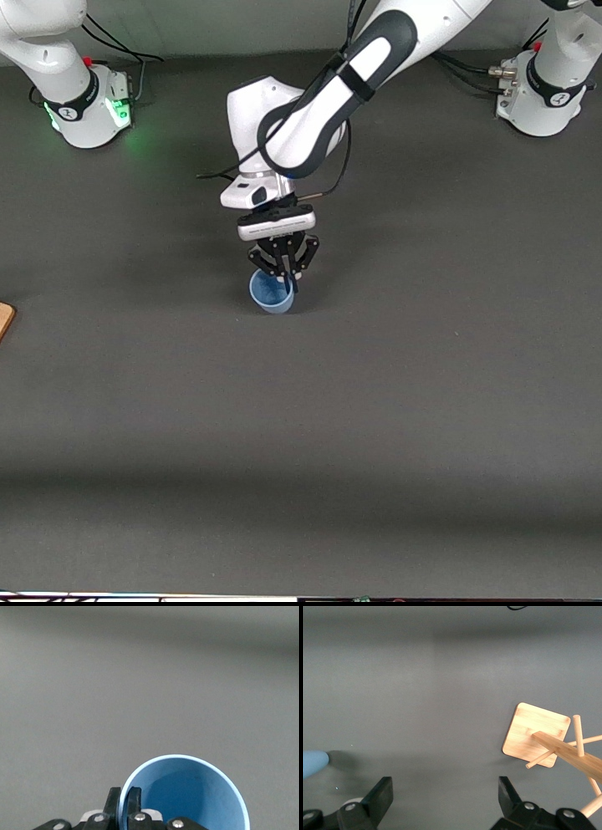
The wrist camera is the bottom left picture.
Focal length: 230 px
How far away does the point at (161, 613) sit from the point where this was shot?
48.6 centimeters
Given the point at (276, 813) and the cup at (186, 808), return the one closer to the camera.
The cup at (186, 808)
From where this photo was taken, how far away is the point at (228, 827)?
15.0 centimeters
